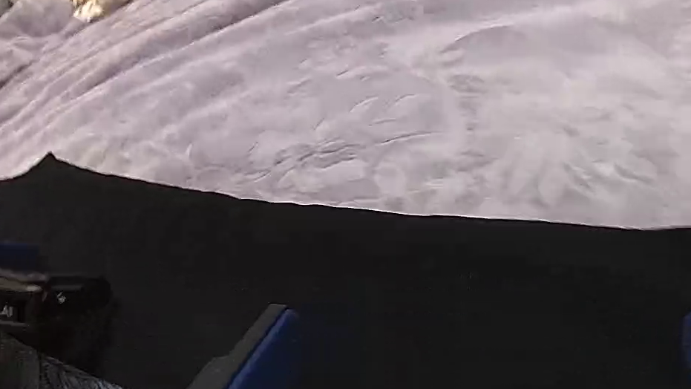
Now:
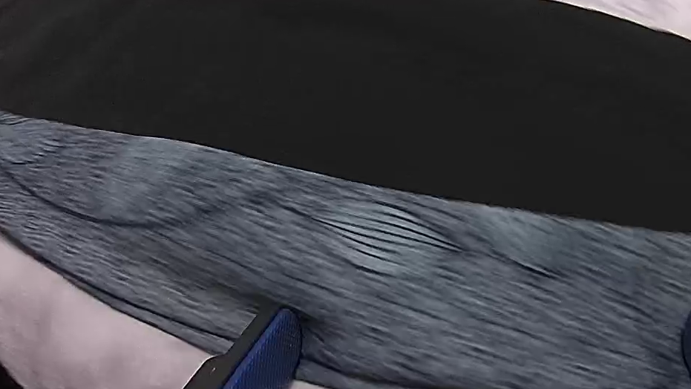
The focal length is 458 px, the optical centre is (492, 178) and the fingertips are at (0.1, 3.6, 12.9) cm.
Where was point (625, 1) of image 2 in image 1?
[627, 166]
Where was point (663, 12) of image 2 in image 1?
[666, 169]
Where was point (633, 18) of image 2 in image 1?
[637, 211]
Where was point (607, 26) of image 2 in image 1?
[619, 236]
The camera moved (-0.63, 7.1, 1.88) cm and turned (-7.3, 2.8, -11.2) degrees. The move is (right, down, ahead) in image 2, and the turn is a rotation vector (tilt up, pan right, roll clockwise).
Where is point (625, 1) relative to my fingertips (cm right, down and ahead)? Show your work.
Same point in image 1: (627, 166)
Lens distortion: too large to triangulate
Depth by eye ≈ 22.9 cm
Right of the camera ≈ 7.2 cm
Down from the camera ≈ -9.7 cm
Offset = (right, down, depth) − fingertips = (7.2, -9.7, 22.9) − (0.1, 3.6, 12.9) = (7.1, -13.3, 10.0) cm
Between the fingers? no
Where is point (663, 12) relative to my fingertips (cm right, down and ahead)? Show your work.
Same point in image 1: (666, 169)
Lens distortion: too large to triangulate
Depth by eye ≈ 22.7 cm
Right of the camera ≈ 9.4 cm
Down from the camera ≈ -9.1 cm
Offset = (right, down, depth) − fingertips = (9.4, -9.1, 22.7) − (0.1, 3.6, 12.9) = (9.3, -12.7, 9.8) cm
Between the fingers? no
